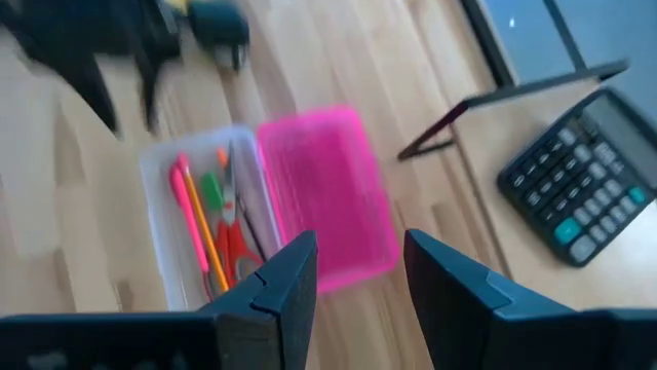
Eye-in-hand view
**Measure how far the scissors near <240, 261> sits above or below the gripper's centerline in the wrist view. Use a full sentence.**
Aligning the fingers with the scissors near <240, 261>, as seen in the wrist camera, takes a vertical move of 166 mm down.

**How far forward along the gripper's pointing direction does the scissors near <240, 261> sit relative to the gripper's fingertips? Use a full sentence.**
To be level with the scissors near <240, 261>, the gripper must still advance 242 mm.

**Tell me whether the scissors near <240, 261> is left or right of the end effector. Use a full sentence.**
For alignment with the scissors near <240, 261>, the direction of travel is left.

